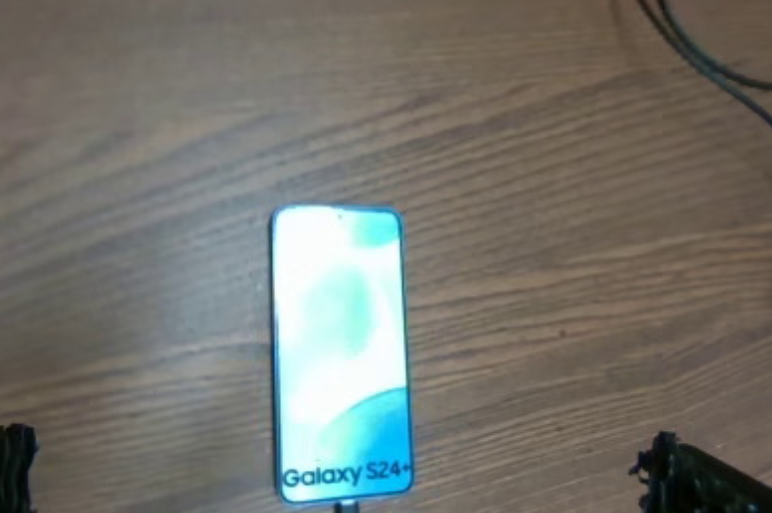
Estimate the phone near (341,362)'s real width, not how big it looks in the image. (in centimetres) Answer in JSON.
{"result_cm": 7.4}
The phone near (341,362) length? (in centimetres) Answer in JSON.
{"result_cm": 15.6}
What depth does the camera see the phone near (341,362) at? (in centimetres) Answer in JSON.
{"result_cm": 35.1}
